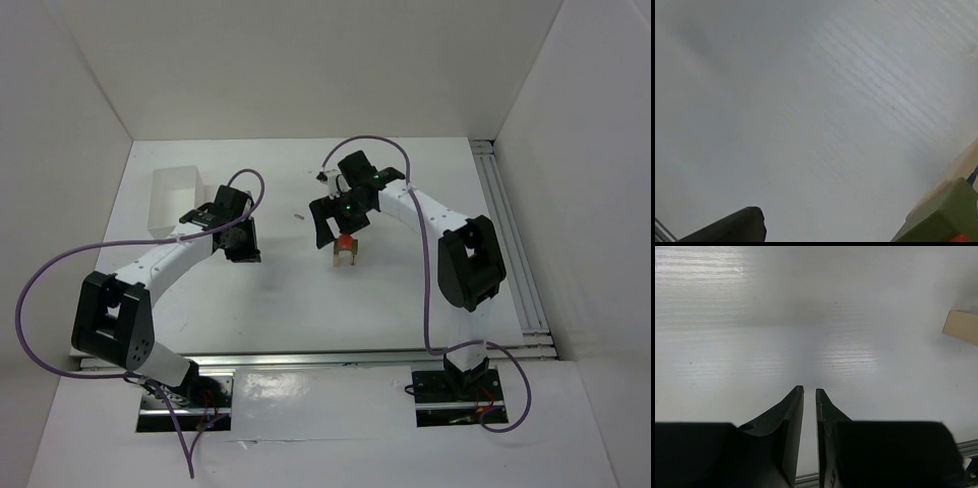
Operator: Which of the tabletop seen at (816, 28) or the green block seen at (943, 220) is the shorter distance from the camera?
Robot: the green block
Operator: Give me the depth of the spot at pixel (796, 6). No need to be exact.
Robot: ~250 mm
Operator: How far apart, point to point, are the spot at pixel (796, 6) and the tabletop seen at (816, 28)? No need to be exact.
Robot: ~16 mm
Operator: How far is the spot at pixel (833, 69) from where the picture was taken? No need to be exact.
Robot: ~250 mm
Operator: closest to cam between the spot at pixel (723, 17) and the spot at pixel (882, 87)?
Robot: the spot at pixel (882, 87)
